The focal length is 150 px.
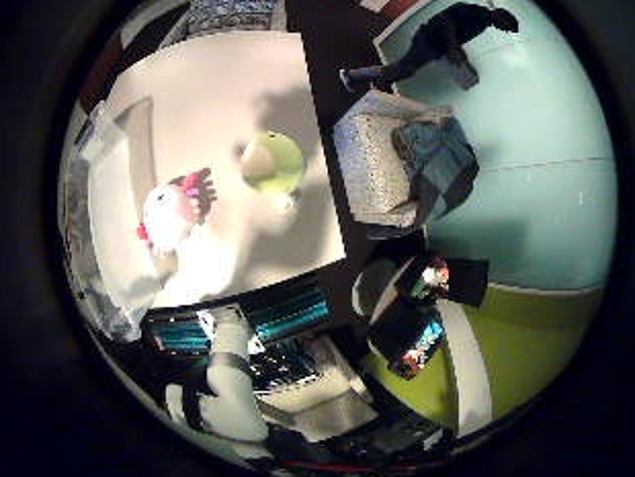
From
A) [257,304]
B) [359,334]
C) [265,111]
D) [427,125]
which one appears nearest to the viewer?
[265,111]

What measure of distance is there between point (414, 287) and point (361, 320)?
3.100ft

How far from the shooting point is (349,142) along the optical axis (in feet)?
2.912

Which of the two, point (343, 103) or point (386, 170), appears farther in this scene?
point (343, 103)

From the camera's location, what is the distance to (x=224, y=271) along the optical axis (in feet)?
1.097

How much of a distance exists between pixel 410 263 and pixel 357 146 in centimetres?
87.5

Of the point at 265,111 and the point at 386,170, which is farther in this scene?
the point at 386,170

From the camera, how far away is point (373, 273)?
57.33 inches

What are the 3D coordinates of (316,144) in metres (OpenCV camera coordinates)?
(-0.008, -0.246, 0.355)

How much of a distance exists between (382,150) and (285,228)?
81.9cm

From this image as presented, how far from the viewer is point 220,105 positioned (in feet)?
0.820

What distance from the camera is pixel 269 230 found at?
356 millimetres

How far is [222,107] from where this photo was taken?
0.832 ft

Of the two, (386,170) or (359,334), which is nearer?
(386,170)

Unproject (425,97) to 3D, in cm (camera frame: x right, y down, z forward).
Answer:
(126.2, -160.8, 101.3)

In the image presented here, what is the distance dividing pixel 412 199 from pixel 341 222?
1.951 feet

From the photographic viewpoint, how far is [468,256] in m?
1.227

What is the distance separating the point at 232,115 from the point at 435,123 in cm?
122.9

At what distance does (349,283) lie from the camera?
4.597 ft

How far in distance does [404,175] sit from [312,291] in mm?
945

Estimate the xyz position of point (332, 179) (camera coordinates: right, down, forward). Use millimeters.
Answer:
(120, -477, 1174)

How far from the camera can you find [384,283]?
152.3 cm

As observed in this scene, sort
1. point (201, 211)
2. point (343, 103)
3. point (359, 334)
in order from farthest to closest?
point (359, 334), point (343, 103), point (201, 211)
